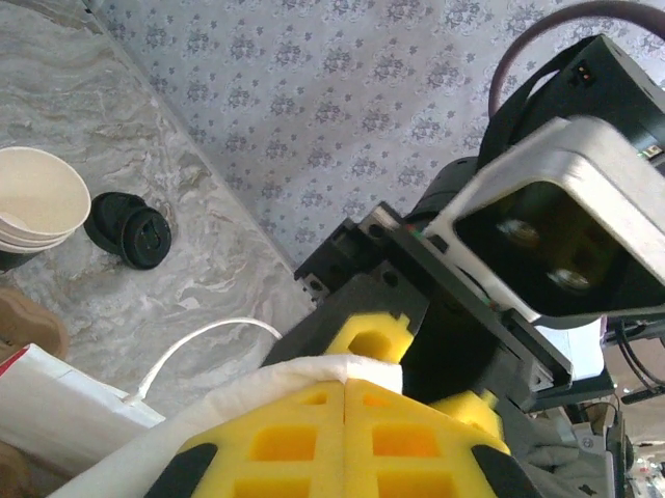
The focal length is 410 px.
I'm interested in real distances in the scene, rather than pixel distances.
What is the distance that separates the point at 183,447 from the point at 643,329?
661 millimetres

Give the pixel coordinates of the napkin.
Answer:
[218, 410]

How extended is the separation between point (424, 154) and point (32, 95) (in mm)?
584

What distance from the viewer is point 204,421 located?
82mm

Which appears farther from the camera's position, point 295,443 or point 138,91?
point 138,91

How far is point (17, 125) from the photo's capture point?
514mm

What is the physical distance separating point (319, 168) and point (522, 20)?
39.7 cm

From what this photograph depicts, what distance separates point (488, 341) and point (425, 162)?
0.604 m

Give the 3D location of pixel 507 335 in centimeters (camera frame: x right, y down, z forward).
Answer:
(5.8, 3.0, 14.0)

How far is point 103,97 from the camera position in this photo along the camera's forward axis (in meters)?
0.635

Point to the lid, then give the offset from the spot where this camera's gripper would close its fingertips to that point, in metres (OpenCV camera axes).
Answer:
[130,231], offset (-0.272, -0.058, 0.437)

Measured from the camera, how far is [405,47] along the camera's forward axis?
627mm

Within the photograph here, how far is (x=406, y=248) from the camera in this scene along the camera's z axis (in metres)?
0.133

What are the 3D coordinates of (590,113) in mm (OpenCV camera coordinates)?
(94, -51, 150)

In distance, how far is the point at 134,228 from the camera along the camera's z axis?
53.2 centimetres

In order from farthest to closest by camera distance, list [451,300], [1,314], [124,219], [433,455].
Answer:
[124,219], [1,314], [451,300], [433,455]

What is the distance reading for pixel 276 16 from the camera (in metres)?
0.662

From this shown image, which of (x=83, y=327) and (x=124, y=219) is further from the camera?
(x=124, y=219)

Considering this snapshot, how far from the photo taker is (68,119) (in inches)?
22.55
